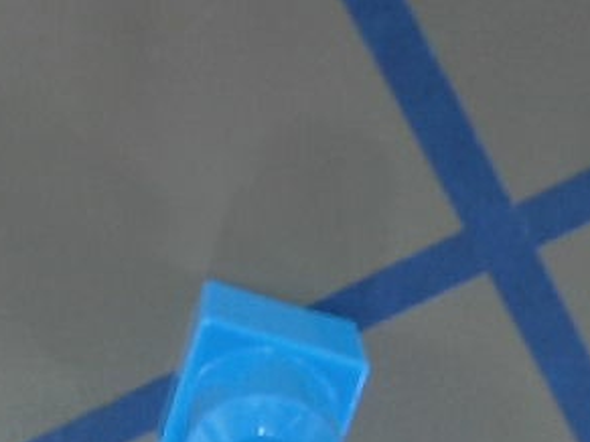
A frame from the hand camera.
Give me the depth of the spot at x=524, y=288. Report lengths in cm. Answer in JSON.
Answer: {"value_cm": 20}
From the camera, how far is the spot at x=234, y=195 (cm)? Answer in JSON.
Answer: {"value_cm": 18}
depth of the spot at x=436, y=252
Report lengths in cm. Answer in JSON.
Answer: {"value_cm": 19}
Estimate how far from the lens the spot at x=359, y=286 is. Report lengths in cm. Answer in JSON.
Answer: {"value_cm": 19}
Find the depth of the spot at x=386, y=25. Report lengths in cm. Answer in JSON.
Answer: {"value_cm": 18}
